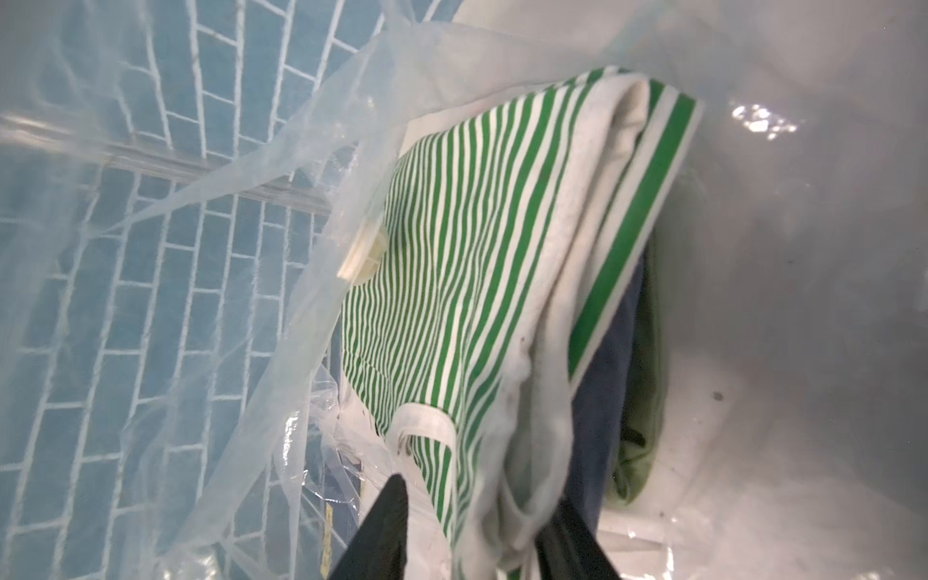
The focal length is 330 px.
- finger-to-pale green cloth @ <642, 401> gap (cm): 8.0
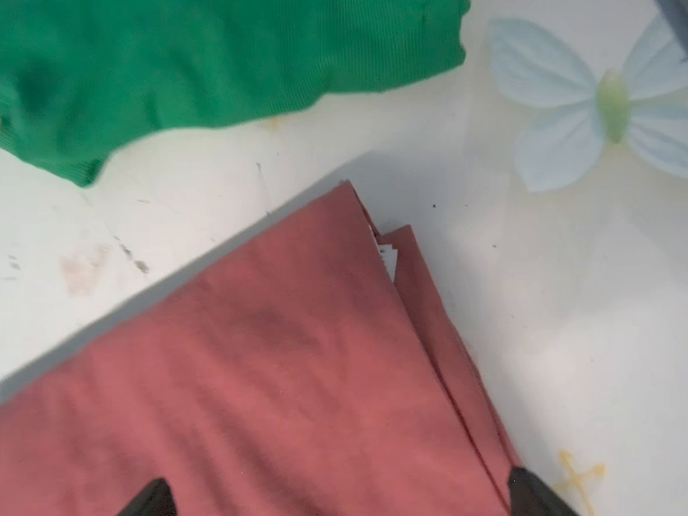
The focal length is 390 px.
- finger-to-green garment @ <189, 24> gap (cm): 19.6
